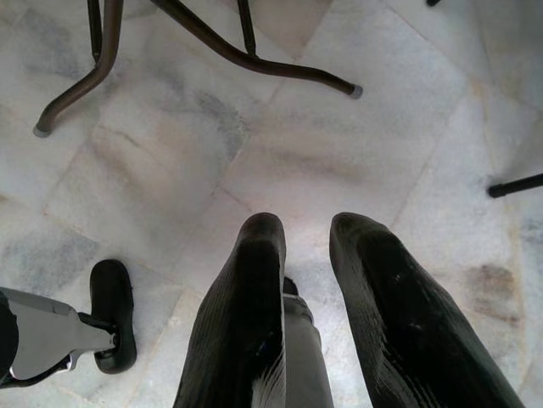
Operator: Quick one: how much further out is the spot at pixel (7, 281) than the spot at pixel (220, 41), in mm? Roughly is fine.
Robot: 150
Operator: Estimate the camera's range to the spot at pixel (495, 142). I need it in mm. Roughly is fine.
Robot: 688
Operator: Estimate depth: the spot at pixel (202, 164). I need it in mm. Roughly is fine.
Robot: 678
